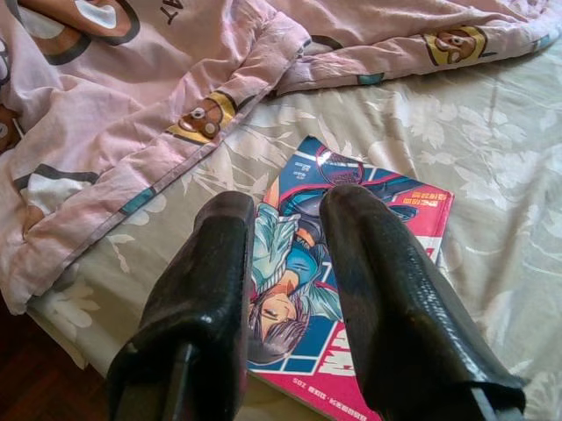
The camera sees the point at (379, 224) at a depth of 7.3 cm.
The camera sees the point at (190, 167) at a depth of 33.7 cm.
The camera sees the point at (521, 287) at a depth of 27.2 cm.
The camera sees the point at (341, 146) at a depth of 36.2 cm.
The camera sees the point at (409, 204) at a depth of 31.1 cm.
